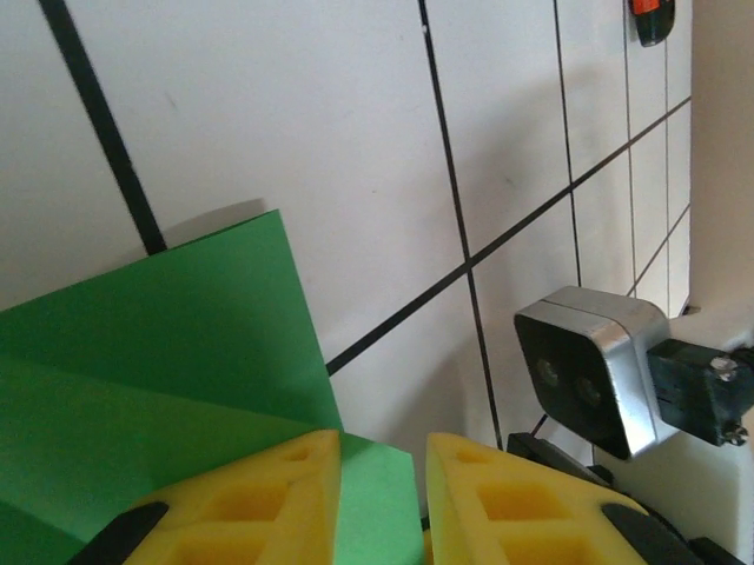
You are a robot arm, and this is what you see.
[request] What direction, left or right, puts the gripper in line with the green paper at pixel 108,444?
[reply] That's left.
